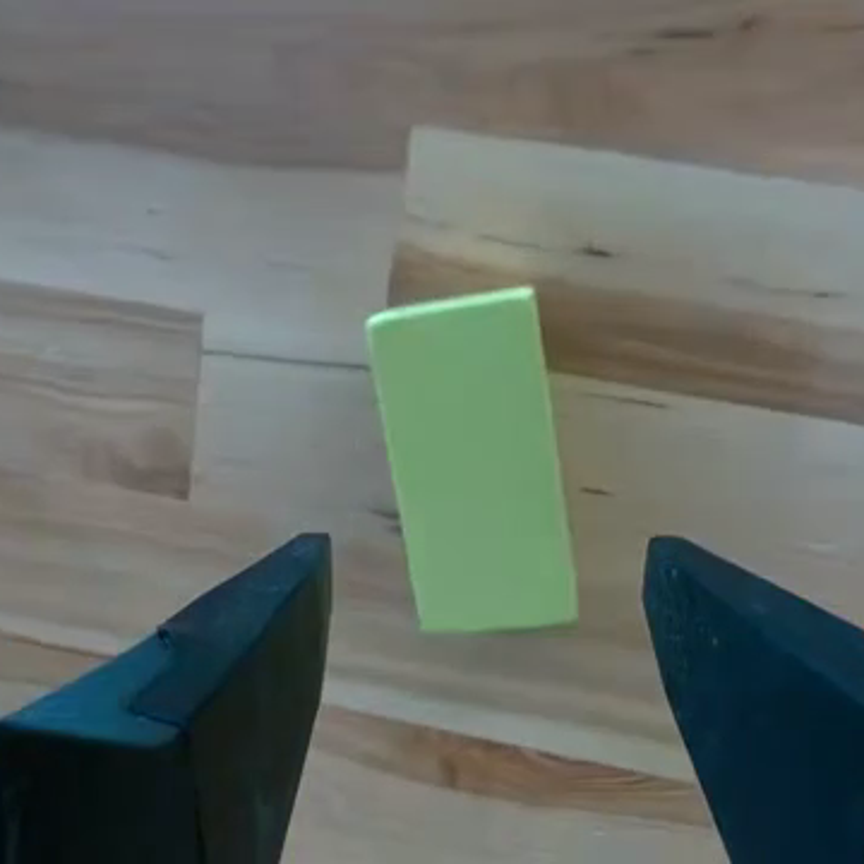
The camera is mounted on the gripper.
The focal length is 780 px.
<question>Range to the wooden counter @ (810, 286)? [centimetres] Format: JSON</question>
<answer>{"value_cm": 15.2}</answer>
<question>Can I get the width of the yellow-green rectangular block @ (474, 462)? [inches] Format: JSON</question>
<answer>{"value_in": 1.2}</answer>
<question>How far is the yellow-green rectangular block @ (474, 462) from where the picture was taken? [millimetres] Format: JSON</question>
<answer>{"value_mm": 142}</answer>
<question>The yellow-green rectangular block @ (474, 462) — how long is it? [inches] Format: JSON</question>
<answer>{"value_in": 2.5}</answer>
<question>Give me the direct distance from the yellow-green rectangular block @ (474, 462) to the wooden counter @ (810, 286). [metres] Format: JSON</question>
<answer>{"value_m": 0.075}</answer>
